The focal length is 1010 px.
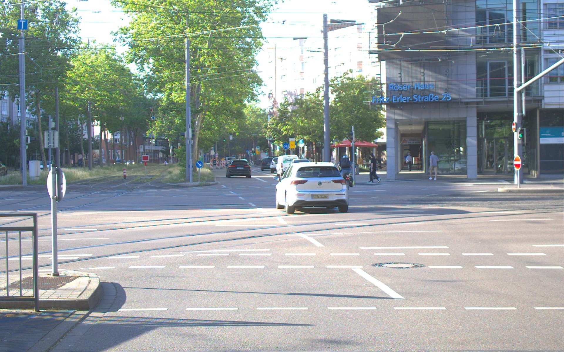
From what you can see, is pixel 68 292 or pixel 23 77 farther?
pixel 23 77

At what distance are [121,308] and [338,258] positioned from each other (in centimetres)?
566

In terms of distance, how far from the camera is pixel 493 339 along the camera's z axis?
860cm

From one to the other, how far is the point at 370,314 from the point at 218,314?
1500 mm

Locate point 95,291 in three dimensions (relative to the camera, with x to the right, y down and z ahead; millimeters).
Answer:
(-1992, 1280, 10862)

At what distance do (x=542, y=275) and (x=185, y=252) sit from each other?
6129 mm

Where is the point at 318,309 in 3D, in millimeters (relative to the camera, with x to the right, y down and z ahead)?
(390, 1399, 10307)

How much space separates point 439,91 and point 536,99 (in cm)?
600

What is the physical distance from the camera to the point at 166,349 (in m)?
8.24

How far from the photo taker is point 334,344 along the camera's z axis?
8.31m

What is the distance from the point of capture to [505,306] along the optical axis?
1064cm

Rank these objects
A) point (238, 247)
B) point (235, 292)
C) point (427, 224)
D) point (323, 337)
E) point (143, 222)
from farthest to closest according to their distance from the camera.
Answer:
point (143, 222)
point (427, 224)
point (238, 247)
point (235, 292)
point (323, 337)

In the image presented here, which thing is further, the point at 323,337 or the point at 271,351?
the point at 323,337

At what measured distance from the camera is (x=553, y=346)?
8297 millimetres

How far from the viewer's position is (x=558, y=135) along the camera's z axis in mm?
62332

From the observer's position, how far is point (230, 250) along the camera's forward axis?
17.2 meters

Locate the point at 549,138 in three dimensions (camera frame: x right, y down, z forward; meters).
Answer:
(16.74, -2.10, 62.45)

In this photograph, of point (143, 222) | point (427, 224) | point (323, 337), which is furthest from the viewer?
point (143, 222)

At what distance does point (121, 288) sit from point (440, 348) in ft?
16.2

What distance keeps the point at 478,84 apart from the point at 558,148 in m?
6.29

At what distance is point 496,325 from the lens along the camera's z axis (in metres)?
9.30

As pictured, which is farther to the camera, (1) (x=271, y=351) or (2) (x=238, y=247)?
(2) (x=238, y=247)

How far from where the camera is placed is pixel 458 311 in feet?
33.4
